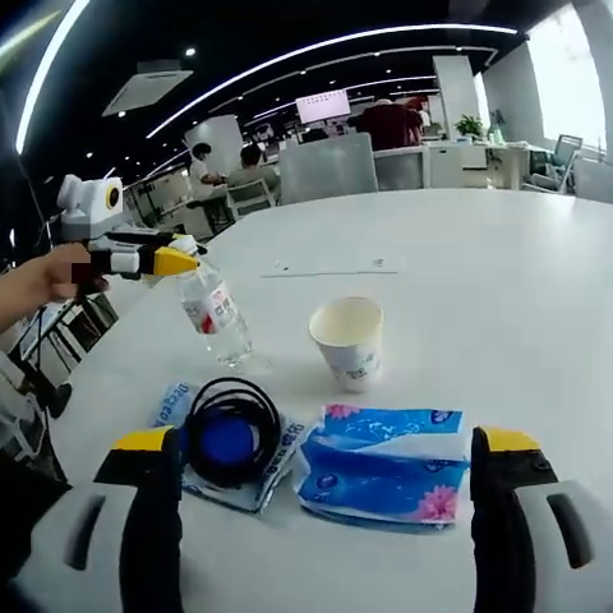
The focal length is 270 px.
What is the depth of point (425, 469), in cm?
16.8
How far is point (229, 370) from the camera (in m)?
0.367
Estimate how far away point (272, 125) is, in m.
3.115
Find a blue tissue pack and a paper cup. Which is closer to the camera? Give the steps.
Blue tissue pack: pixel (388, 466), depth ≈ 17.7 cm
Paper cup: pixel (345, 326), depth ≈ 28.3 cm
Compare the depths: 17.7 < 28.3
Closer to the camera: blue tissue pack
